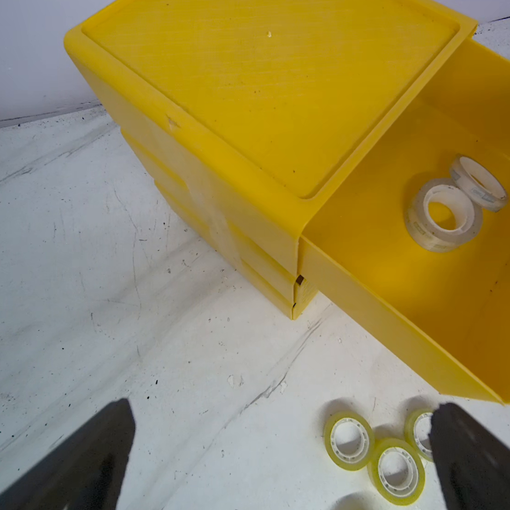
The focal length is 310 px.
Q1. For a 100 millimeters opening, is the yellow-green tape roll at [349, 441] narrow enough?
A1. yes

